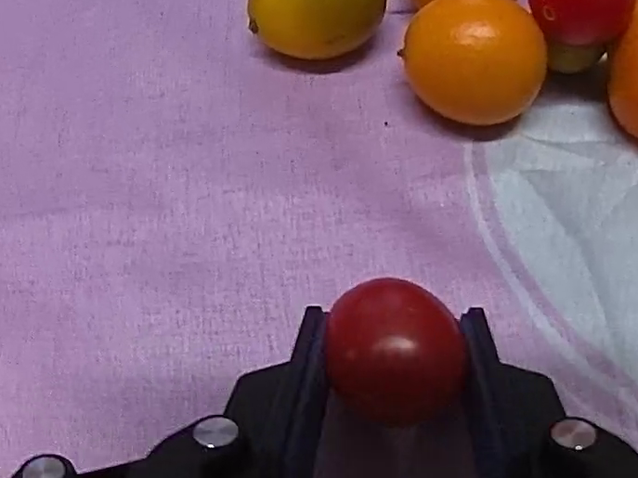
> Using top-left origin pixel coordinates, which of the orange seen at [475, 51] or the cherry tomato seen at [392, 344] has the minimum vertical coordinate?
the orange
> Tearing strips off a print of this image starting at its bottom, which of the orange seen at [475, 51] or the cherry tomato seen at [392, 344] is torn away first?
the cherry tomato
